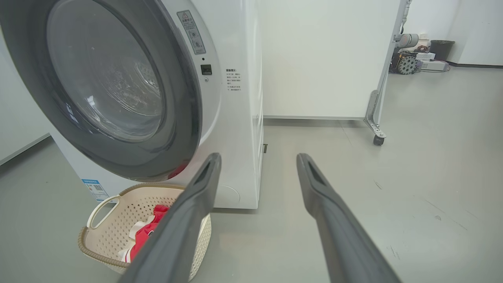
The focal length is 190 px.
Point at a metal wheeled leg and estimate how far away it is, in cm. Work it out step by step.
Pixel: (379, 136)
Endpoints: (370, 97), (377, 145)
Span in the image = sqrt((377 - 370)^2 + (145 - 97)^2) = 49 px
Actual span ≈ 25.9 cm
Distance = focal length * actual span / span in the image = 190 * 25.9 / 49 = 100.4 cm
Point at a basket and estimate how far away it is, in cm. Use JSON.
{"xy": [103, 238], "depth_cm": 49.0}
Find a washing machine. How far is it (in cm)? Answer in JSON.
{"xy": [95, 44], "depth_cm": 42.4}
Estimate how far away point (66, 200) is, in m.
0.740
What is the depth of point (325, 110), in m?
1.062
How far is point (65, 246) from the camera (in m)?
0.573
